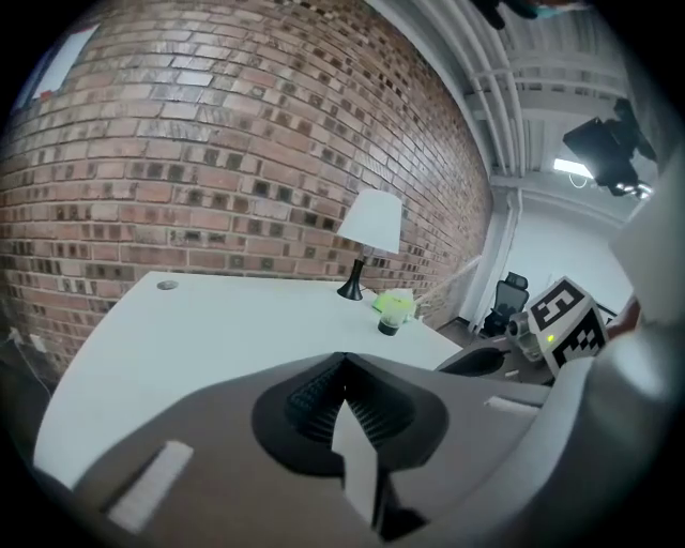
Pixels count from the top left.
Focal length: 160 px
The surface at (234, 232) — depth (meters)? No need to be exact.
0.43m
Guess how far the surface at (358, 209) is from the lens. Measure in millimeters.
457mm
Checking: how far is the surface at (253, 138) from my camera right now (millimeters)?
356mm
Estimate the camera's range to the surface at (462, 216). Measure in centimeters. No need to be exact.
132cm
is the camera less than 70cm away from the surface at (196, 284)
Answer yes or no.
yes
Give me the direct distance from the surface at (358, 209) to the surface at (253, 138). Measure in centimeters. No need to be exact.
38cm
